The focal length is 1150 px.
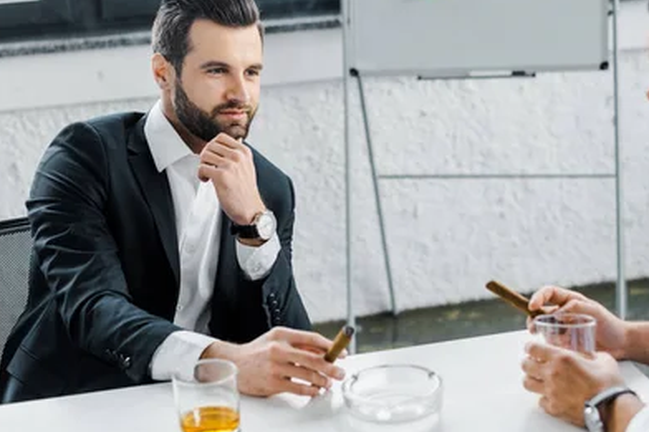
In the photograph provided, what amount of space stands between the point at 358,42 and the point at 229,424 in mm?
1818

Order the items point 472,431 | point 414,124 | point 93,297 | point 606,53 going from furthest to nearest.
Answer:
1. point 414,124
2. point 606,53
3. point 93,297
4. point 472,431

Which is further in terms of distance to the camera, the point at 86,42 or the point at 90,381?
the point at 86,42

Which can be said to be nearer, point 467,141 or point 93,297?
point 93,297

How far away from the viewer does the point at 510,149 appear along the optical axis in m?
3.57

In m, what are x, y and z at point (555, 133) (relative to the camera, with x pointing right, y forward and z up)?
(0.73, 3.59, 0.26)

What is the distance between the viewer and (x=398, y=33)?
2.97 metres

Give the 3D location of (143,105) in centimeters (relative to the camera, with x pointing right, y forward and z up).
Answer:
(-51, 326, 32)

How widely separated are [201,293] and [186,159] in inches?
9.0

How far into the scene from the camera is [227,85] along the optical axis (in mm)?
1953

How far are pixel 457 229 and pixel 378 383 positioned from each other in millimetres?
2165

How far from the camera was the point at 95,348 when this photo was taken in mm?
1669

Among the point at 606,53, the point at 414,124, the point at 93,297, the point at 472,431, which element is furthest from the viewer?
the point at 414,124

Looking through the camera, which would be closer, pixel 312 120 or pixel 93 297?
pixel 93 297

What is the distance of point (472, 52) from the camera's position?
2959 mm

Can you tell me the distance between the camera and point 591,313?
155cm

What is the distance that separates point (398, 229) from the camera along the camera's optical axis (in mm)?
3544

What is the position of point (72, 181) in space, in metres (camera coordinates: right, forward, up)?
(-0.40, 1.82, 0.06)

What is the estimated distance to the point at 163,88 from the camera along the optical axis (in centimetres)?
198

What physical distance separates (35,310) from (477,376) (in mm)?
741

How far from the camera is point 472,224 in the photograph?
11.8 ft

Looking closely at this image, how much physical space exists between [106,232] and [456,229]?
1.93 meters

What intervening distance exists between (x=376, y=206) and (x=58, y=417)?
210 centimetres
